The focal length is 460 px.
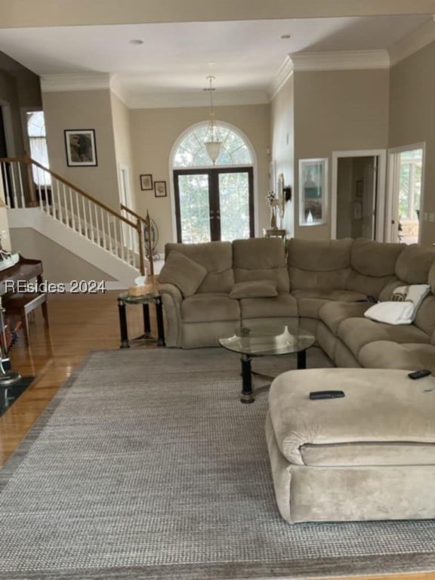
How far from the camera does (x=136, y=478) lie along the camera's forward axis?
2.45 meters

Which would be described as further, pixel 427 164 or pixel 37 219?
pixel 37 219

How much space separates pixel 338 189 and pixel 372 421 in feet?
24.6

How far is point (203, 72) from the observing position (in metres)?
7.95

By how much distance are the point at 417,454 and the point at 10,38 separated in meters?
6.32

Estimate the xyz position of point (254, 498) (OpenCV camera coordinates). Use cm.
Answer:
(18, 102, 225)

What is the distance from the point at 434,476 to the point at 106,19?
522cm

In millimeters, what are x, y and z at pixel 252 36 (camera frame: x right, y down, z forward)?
(458, -3308, 6000)

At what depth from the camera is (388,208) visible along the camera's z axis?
7.27 metres

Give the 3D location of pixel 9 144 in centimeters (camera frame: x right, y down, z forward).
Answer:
(-386, -270, 853)

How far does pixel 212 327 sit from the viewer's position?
4.30 m

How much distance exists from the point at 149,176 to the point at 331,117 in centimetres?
450

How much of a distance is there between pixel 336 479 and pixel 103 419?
1.70m

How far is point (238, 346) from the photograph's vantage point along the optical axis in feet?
10.7

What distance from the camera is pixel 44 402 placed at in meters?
3.40

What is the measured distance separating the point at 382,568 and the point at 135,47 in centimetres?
652

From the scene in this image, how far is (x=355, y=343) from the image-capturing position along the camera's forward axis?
324 centimetres

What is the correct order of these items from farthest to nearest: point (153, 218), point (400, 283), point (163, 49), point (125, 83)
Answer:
point (153, 218) → point (125, 83) → point (163, 49) → point (400, 283)

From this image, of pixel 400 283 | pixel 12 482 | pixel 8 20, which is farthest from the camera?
pixel 8 20

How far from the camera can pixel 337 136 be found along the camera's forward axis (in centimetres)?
717

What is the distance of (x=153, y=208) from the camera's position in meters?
10.3

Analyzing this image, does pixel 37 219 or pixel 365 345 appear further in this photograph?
pixel 37 219
